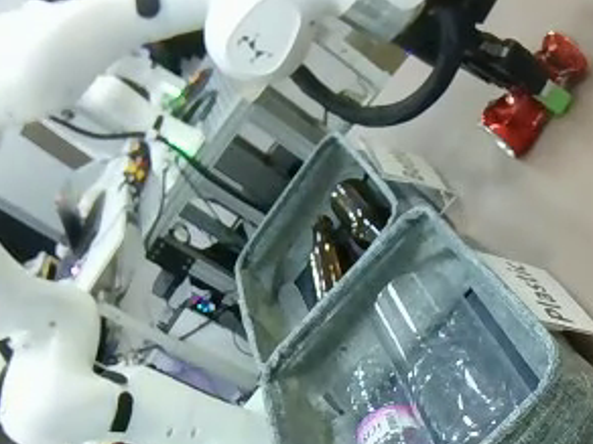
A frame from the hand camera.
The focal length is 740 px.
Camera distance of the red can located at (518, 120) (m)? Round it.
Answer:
0.68 metres from the camera.
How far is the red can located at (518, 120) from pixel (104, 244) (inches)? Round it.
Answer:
Just about 84 inches.
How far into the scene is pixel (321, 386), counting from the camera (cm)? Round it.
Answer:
Somewhere near 69 centimetres.
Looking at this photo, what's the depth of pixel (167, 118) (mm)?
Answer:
Roughly 2463 millimetres.
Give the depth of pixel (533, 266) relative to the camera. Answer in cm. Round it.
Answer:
Looks like 60 centimetres.
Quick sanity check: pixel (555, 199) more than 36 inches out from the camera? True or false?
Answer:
False
